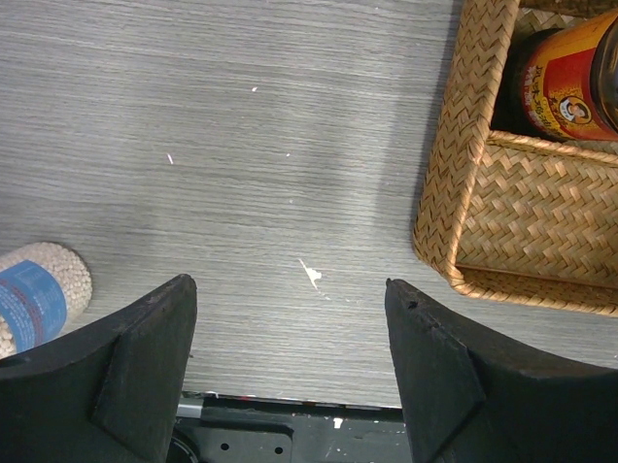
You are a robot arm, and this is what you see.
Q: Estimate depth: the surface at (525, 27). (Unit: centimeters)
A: 26.1cm.
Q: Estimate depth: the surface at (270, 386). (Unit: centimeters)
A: 30.8cm.
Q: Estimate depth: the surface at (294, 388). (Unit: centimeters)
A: 30.9cm.
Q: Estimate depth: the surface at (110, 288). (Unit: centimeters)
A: 28.5cm.
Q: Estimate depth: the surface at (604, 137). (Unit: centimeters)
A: 19.2cm.
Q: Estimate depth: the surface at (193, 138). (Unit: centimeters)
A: 26.6cm.
